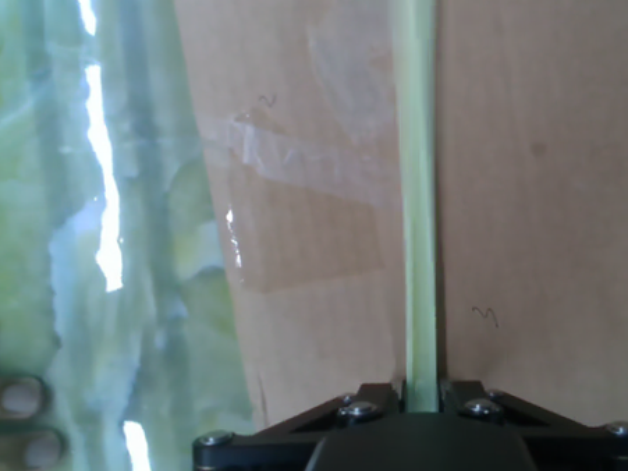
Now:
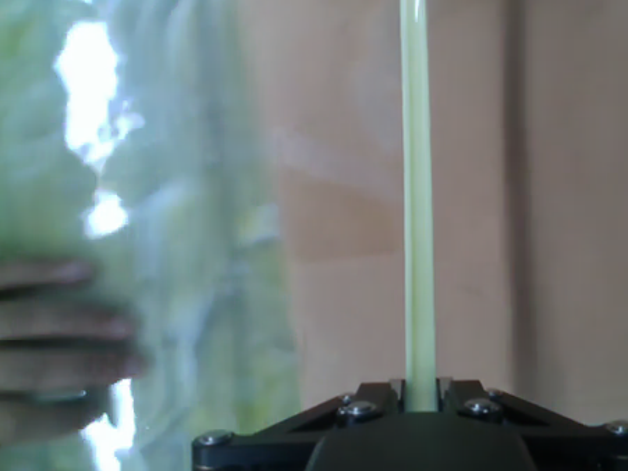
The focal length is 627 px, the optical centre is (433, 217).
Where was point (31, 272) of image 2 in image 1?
out of view
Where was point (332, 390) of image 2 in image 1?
hidden
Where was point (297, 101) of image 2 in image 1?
[240, 86]
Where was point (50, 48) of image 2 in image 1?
out of view
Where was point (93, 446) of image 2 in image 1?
out of view
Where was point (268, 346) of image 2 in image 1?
[220, 413]
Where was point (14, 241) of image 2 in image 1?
out of view
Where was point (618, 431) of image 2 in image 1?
on the gripper
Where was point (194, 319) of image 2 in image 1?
[121, 384]
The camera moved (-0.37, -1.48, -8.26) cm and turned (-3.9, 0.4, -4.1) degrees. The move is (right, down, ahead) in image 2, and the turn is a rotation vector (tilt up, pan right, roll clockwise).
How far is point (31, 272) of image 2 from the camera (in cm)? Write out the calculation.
Match in image 1: out of view, so can't triangulate
Estimated depth ≈ 34.0 cm
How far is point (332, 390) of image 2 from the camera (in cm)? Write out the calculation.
Match in image 1: hidden, so can't triangulate
Estimated depth ≈ 34.7 cm
